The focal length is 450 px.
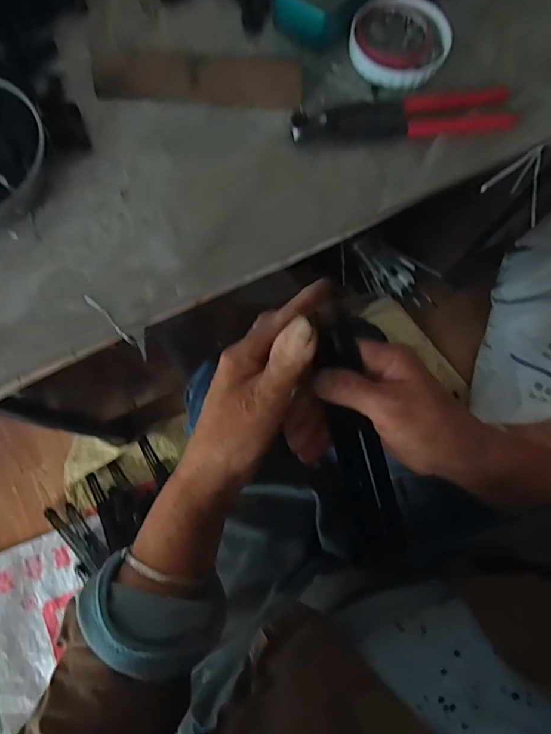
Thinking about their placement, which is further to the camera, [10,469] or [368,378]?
[10,469]

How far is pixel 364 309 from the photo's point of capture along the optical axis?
1199mm

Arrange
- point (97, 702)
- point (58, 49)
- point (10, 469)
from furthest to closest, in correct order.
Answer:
point (10, 469), point (58, 49), point (97, 702)

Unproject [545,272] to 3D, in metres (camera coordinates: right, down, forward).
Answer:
(0.543, -0.190, 0.921)

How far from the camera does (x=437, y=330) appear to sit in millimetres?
1199

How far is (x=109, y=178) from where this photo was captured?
384 mm

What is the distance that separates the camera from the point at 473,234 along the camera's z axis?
2.809ft

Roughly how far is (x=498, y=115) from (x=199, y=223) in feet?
0.96

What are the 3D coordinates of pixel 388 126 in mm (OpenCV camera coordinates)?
(99, -210, 396)

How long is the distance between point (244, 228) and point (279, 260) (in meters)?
0.04

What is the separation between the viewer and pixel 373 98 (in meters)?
0.41

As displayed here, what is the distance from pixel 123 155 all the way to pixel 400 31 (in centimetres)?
28.2

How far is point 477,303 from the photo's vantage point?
1.15 m

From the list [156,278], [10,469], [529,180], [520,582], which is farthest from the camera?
[10,469]

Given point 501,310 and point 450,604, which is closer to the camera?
point 450,604

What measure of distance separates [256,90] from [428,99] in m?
0.16

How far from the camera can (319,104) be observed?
0.40 metres

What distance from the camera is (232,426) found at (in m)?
0.27

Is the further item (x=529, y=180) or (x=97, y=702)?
(x=529, y=180)

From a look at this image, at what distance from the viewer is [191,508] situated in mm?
270

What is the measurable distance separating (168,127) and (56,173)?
0.10 m

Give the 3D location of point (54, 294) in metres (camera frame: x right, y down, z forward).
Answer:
(-0.176, -0.058, 0.357)

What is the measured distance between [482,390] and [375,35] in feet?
3.04
